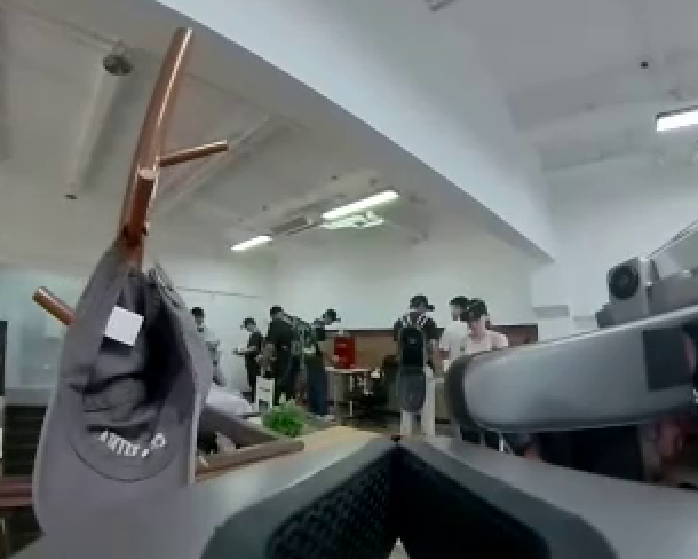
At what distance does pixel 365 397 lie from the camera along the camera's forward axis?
5008 millimetres

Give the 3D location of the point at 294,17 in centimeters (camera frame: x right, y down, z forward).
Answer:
(-22.8, -95.1, 108.3)

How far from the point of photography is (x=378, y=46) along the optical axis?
143.2 cm

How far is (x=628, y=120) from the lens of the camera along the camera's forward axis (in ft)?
7.910

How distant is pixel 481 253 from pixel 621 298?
4.298 m

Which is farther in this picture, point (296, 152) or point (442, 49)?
point (296, 152)

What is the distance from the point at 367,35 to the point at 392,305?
3.854 meters

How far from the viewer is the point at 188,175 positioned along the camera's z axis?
13.818ft

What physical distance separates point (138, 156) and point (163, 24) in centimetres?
77.7

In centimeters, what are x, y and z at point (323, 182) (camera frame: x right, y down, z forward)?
(-34.5, -127.0, 443.8)

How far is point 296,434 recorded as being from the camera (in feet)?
4.890

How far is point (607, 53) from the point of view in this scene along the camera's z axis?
192.4cm

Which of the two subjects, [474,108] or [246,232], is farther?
[246,232]

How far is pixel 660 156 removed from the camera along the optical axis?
105.08 inches

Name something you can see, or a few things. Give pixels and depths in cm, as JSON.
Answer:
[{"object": "grey cap", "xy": [129, 381], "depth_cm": 31.8}, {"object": "wooden coat stand", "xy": [147, 143], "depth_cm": 36.3}]

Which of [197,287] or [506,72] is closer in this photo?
[506,72]

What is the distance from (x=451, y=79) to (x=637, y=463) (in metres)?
2.360

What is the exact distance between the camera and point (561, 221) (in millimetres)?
3340
